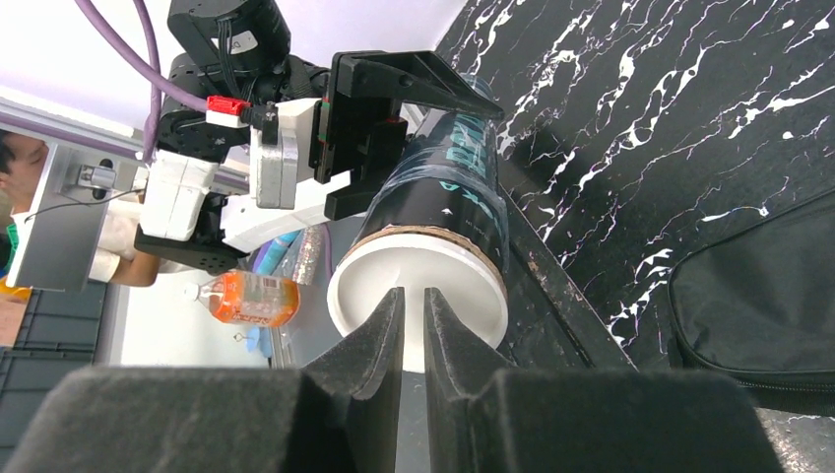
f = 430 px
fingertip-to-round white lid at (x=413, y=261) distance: 13 mm.
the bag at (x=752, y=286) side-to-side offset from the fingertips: 234 mm right.
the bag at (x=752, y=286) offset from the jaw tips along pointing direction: 85 mm.
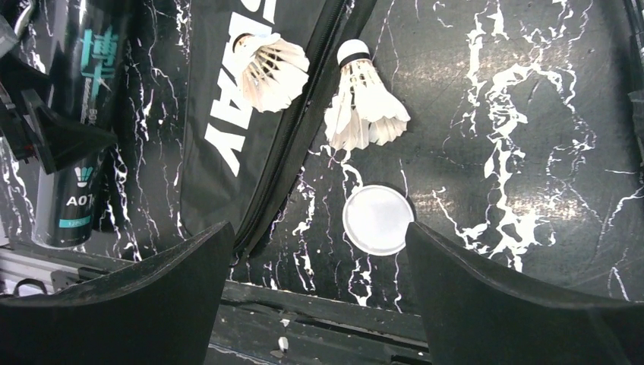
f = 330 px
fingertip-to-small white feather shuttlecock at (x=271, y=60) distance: 188 mm.
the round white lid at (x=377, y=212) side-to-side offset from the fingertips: 51 mm right.
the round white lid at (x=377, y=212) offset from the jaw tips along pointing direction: 97 mm.
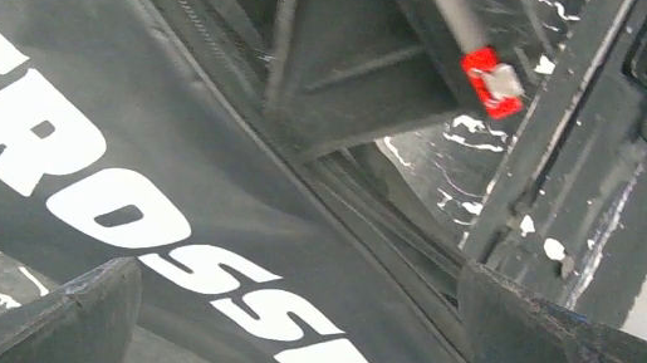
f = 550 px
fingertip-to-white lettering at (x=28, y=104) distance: 135 mm.
